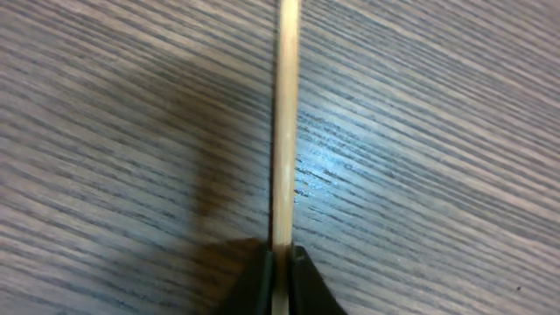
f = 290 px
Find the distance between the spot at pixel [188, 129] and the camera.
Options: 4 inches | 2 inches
4 inches
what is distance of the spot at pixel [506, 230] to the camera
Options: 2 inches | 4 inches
4 inches
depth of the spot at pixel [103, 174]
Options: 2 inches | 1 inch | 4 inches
4 inches
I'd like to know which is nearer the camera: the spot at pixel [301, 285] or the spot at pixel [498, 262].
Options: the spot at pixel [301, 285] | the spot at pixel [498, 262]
the spot at pixel [301, 285]
